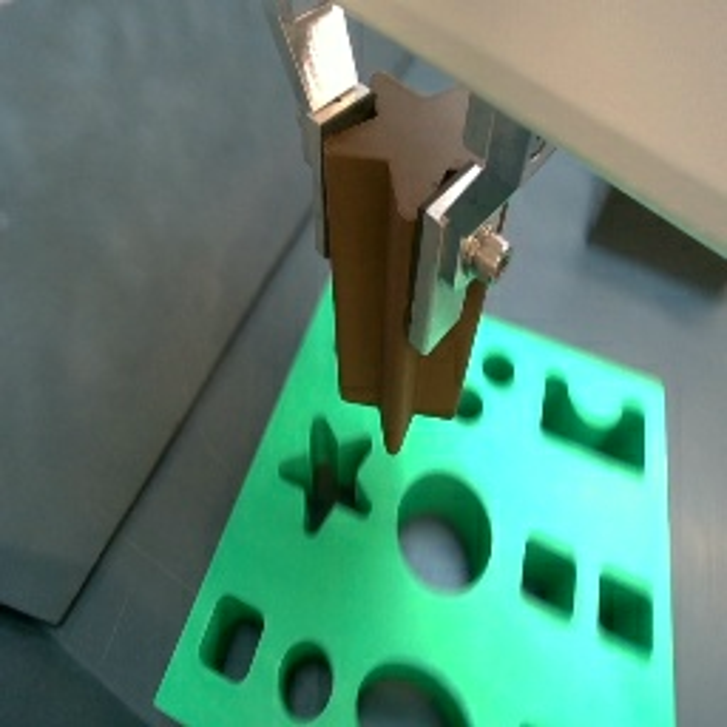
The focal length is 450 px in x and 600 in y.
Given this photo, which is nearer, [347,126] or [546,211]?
[347,126]

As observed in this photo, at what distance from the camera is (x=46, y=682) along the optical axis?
0.220 m

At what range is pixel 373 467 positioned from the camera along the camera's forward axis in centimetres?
25.7

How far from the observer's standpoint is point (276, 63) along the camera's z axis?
1.300ft

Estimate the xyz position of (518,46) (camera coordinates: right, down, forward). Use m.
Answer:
(0.025, -0.037, 0.068)

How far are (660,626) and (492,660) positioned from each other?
0.088m

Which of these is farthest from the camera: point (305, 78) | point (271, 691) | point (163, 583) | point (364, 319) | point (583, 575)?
point (163, 583)

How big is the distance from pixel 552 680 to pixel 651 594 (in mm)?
66

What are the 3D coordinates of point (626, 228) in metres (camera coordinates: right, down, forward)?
(0.237, -0.090, 0.385)

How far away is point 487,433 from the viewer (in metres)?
0.268

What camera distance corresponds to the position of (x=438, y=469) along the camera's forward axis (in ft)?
0.843

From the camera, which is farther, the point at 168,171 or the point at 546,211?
the point at 546,211

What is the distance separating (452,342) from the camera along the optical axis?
0.525 feet

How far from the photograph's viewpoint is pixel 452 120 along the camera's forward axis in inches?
5.30

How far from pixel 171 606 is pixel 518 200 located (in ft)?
1.292

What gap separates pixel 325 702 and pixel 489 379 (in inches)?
7.25

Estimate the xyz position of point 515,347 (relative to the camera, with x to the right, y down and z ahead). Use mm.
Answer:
(107, -9, 295)

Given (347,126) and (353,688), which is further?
(353,688)

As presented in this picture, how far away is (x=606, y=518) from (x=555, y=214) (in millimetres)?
256

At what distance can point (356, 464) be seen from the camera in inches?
10.80

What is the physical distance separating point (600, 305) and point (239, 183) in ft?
1.025

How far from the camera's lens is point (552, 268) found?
39.5 cm

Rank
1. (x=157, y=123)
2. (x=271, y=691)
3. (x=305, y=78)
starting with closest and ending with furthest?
(x=305, y=78) < (x=271, y=691) < (x=157, y=123)
